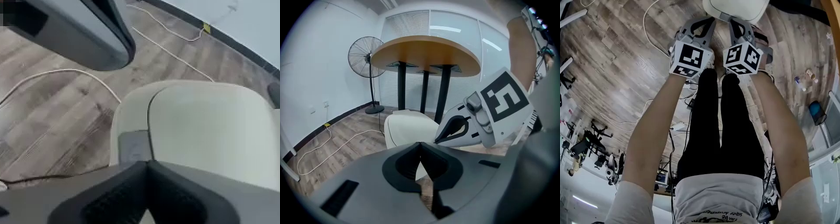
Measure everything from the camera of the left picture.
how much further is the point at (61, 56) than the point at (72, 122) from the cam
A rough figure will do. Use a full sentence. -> With the point at (72, 122) set to zero depth, the point at (61, 56) sits at 6 inches.
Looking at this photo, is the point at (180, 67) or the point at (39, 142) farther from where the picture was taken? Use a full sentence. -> Between the point at (39, 142) and the point at (180, 67), the one that lies farther from the camera is the point at (180, 67).
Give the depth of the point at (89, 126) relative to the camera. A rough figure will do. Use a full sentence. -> The distance from the camera to the point at (89, 126) is 23 inches.
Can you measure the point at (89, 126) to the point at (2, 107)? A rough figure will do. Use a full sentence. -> Taking depth into account, the point at (89, 126) and the point at (2, 107) are 14 inches apart.
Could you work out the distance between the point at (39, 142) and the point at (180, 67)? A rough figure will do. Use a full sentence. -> The distance from the point at (39, 142) to the point at (180, 67) is 33 inches.
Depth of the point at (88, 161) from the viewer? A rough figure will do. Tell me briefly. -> The point at (88, 161) sits 21 inches from the camera.
